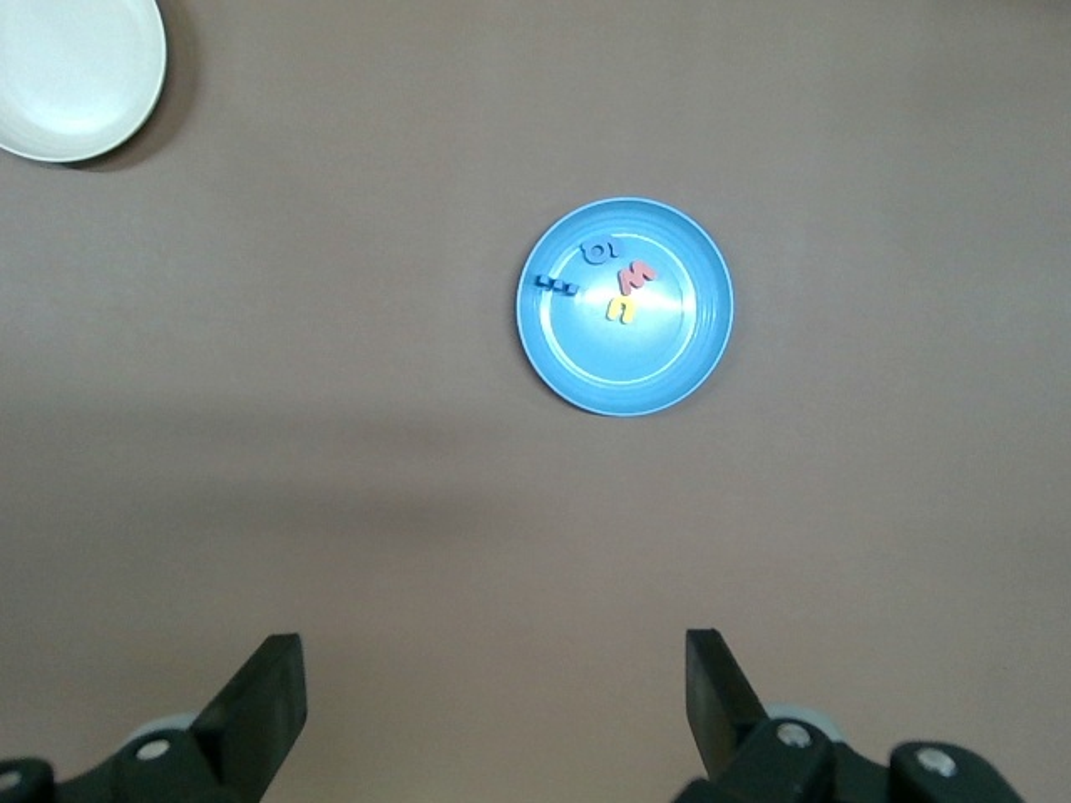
How wide is the blue plate near (626, 288), so I know how far to open the claw?
A) 11.6cm
B) 33.0cm
C) 19.5cm
C) 19.5cm

Estimate the distance from the camera to the cream plate near (84, 62).
A) 13.7cm
B) 57.1cm
C) 28.0cm
B) 57.1cm

